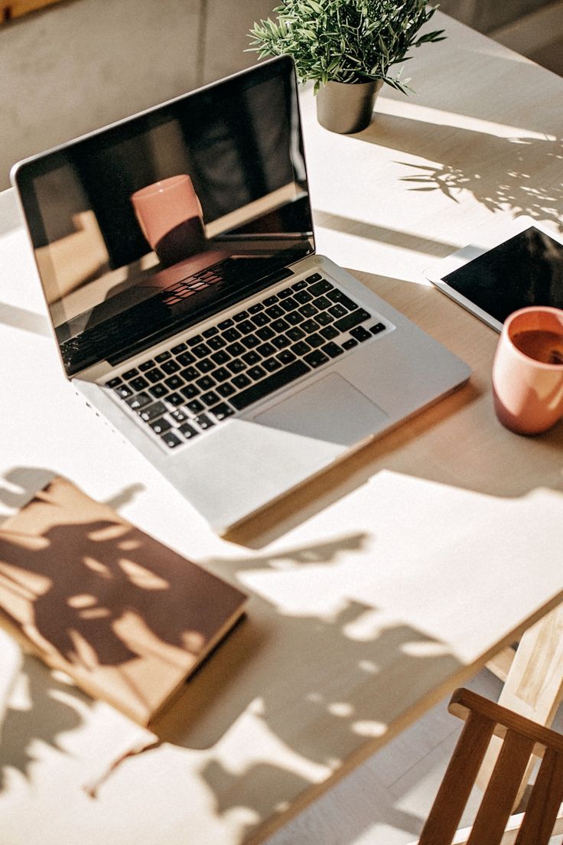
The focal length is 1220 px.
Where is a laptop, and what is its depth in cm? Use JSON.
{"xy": [217, 297], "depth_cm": 124.5}
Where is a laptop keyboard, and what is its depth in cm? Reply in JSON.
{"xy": [242, 359], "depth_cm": 120.8}
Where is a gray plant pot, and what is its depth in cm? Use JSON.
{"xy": [347, 105], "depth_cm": 145.3}
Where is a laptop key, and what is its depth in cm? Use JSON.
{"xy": [269, 384], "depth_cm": 119.2}
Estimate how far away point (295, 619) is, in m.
1.07
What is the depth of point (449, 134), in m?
1.50
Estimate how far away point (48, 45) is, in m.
1.68
